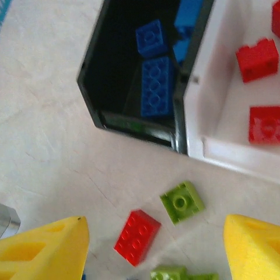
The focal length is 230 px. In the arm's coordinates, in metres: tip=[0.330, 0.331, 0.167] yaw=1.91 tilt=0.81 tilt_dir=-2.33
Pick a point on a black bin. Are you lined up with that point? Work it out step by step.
Black bin: at (92, 70)
Going straight down, the gripper lands at: (220, 208)
Gap right in the picture ≈ -0.104 m
Gap up in the picture ≈ 0.138 m
Picture right, in the arm's axes = (cos(yaw), sin(yaw)) = (cos(1.91), sin(1.91)) = (-0.333, 0.943)
Picture up, in the arm's axes = (-sin(yaw), cos(yaw)) = (-0.943, -0.333)
Move = gap right × picture right + gap up × picture up = -0.104 × (-0.333, 0.943) + 0.138 × (-0.943, -0.333) = (-0.096, -0.144) m
Goal = tip + move = (0.330, 0.331) + (-0.096, -0.144) = (0.234, 0.187) m
Distance to move = √((-0.096)² + (-0.144)²) = 0.173 m
Lined up (within 0.02 m)? 0.173 ≥ 0.02, so no
